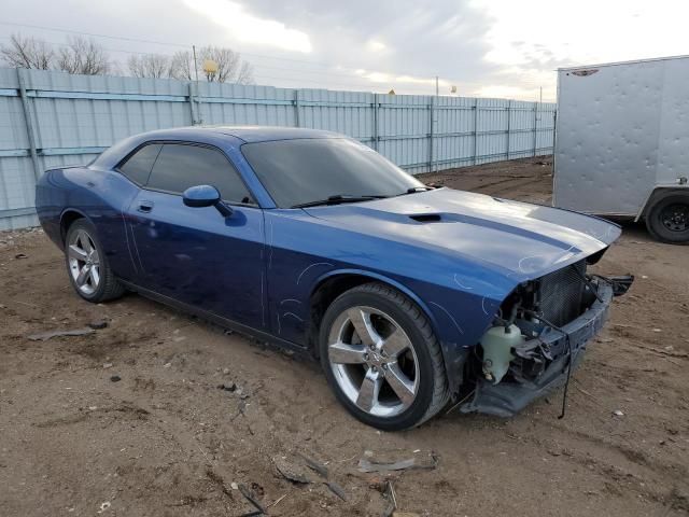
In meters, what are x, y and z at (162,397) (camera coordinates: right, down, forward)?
(-1.14, 0.87, 3.46)

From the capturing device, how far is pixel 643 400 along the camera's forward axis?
3.44 m

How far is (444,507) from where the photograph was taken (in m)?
2.48

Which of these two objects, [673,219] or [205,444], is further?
[673,219]

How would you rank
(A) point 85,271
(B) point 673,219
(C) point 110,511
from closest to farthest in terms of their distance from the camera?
1. (C) point 110,511
2. (A) point 85,271
3. (B) point 673,219

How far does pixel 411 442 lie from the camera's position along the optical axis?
9.73 feet

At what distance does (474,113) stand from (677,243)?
13.9 m

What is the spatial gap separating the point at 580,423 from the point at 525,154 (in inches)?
960

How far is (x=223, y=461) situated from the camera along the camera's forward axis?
111 inches

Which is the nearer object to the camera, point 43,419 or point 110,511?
point 110,511

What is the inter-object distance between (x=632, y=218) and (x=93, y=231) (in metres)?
7.61

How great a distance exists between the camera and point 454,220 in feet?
10.9

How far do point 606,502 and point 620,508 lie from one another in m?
0.06

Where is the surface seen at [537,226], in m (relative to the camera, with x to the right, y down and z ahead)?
(1.15, -0.19, 3.28)

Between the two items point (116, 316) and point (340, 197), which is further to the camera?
point (116, 316)

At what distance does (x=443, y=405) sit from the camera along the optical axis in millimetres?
2889

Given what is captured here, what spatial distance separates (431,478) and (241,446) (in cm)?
100

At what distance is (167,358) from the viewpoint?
405 cm

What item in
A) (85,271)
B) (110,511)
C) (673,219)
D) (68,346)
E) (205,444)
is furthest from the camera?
(673,219)

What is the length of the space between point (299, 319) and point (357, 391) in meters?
0.54

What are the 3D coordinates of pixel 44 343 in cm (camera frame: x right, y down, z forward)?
(-238, 67, 439)

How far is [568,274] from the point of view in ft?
10.8

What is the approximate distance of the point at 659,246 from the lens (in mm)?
7938
